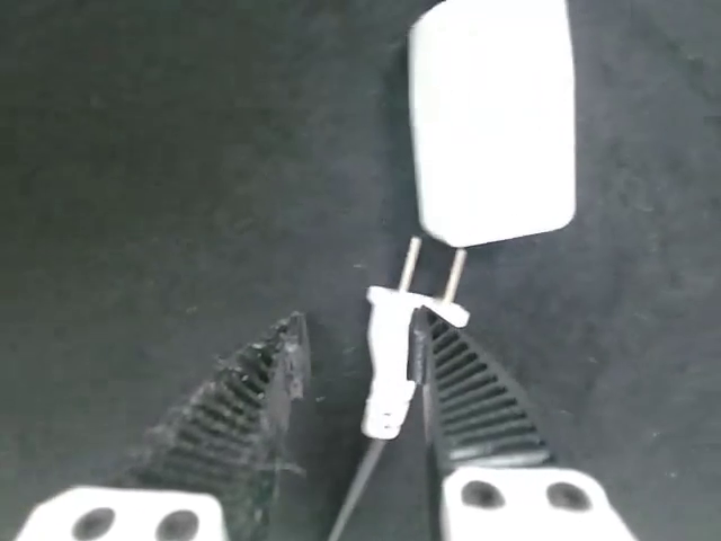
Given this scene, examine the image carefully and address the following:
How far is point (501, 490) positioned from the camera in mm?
75

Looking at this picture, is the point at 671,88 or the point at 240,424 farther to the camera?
the point at 671,88

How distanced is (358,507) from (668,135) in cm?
12.8

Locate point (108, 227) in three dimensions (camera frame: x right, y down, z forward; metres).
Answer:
(-0.053, -0.008, 0.111)

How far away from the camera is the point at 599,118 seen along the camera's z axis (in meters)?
0.126

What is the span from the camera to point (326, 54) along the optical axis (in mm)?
110

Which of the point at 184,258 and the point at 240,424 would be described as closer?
the point at 240,424

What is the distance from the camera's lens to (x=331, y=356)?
0.129 m

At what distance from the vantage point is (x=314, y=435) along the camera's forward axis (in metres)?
0.134

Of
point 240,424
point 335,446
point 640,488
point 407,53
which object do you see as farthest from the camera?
point 640,488

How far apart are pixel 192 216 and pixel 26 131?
0.036 meters

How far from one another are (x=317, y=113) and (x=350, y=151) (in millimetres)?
11

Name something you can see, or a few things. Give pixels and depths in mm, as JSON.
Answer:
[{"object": "plug", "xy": [389, 362], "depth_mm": 131}]

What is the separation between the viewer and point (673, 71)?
4.95 inches

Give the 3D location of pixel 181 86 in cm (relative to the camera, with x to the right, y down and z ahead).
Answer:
(-3.6, -3.7, 10.6)

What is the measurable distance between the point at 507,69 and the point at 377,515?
0.120 meters

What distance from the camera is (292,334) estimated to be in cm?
11.6

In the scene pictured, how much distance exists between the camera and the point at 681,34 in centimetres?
12.3
